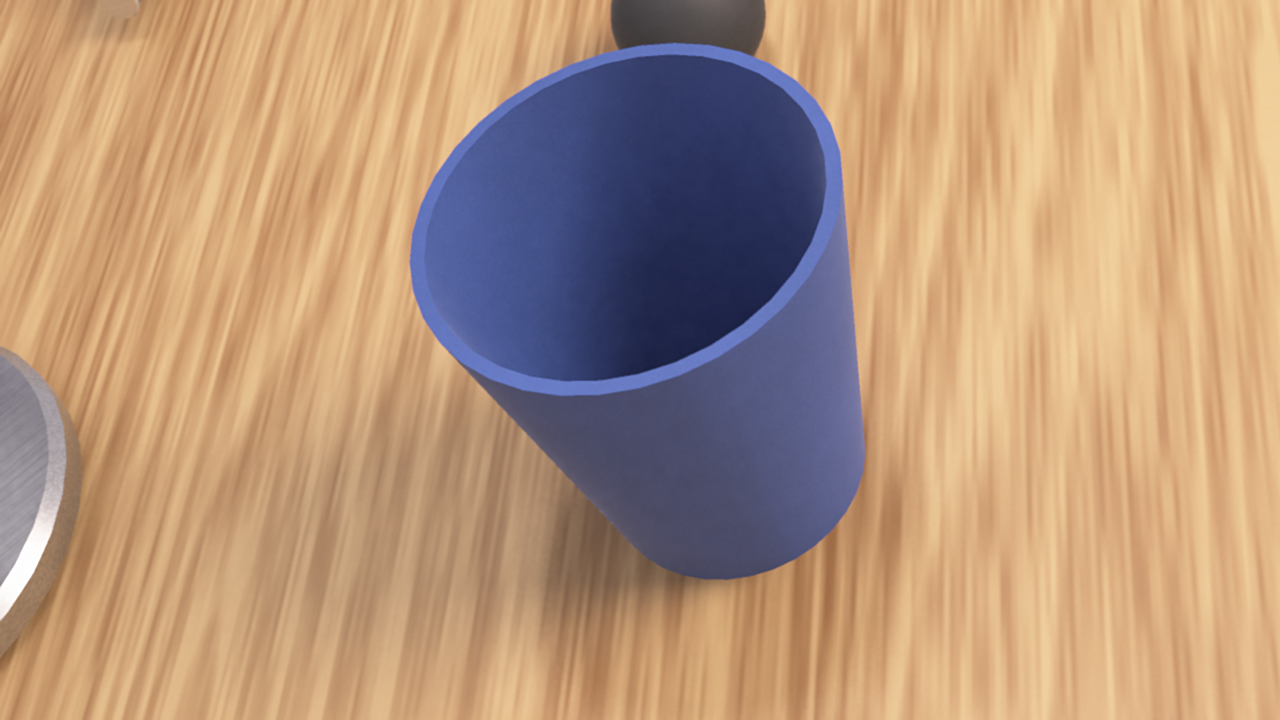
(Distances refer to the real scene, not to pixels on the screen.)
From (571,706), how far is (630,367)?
0.256 feet

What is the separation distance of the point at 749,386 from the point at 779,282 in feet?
0.24

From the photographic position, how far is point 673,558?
1.319 ft

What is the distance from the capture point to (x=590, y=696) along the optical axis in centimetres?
40.0

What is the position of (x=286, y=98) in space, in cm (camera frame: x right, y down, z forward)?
(-10.1, -7.5, 54.0)

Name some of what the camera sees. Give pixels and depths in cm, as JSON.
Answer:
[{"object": "cup", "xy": [647, 272], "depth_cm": 41.6}]

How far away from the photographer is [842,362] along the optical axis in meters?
0.37

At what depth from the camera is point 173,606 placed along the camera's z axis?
44.6cm

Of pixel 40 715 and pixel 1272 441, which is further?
pixel 40 715

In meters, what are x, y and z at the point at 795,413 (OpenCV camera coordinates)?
(0.030, 0.010, 0.360)

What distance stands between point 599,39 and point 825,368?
0.19 metres

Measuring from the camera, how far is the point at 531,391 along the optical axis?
335 millimetres

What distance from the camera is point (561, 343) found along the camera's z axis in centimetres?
40.9

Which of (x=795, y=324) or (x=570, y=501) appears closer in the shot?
(x=795, y=324)

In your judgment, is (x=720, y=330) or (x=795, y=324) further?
(x=720, y=330)

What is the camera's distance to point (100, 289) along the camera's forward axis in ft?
1.69

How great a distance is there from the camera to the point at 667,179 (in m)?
0.40

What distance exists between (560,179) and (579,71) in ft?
0.08
